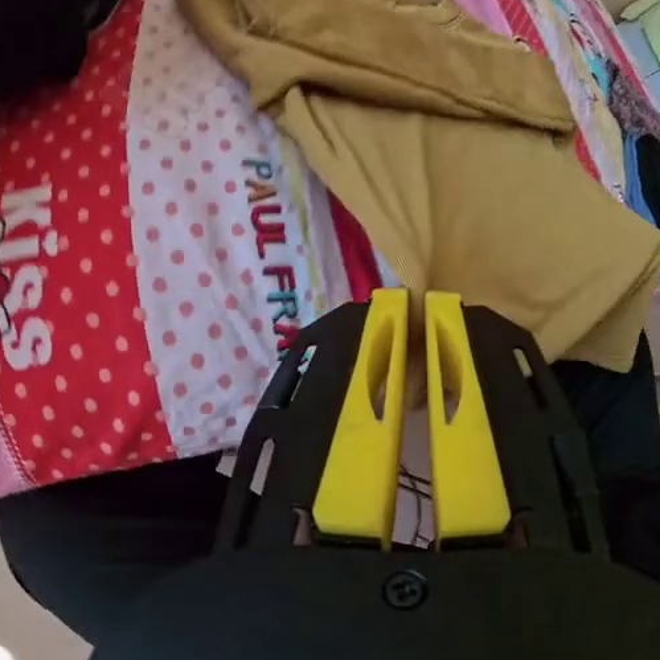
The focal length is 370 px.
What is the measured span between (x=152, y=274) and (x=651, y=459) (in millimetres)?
547

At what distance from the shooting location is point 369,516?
2.55 inches

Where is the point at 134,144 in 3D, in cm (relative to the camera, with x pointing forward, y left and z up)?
(19.4, 12.2, 10.4)

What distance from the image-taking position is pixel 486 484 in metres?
0.065

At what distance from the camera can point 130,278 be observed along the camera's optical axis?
0.186 m

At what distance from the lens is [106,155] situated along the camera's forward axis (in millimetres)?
188

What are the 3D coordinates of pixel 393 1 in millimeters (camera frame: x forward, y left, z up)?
(294, -46, 341)

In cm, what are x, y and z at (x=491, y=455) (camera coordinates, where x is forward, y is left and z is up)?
(6.9, -3.2, -2.6)

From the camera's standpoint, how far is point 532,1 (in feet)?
1.507

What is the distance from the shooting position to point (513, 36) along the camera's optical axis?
0.407 meters

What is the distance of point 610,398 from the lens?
1.215 feet

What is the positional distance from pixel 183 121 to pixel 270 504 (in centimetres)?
22.7

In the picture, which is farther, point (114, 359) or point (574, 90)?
point (574, 90)

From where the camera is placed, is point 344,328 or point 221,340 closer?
point 344,328

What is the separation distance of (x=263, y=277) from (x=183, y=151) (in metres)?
0.091

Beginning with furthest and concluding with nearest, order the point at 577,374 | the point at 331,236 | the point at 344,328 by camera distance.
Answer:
the point at 577,374 > the point at 331,236 > the point at 344,328

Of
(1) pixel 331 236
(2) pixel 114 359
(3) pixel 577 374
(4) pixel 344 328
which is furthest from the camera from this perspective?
(3) pixel 577 374

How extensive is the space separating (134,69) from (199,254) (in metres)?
0.143

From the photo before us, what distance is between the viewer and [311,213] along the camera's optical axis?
0.234m

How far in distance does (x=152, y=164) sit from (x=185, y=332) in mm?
98

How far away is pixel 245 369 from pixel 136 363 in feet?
0.195

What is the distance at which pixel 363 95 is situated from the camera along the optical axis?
0.228 m

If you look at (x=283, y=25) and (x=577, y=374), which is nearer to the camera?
(x=283, y=25)
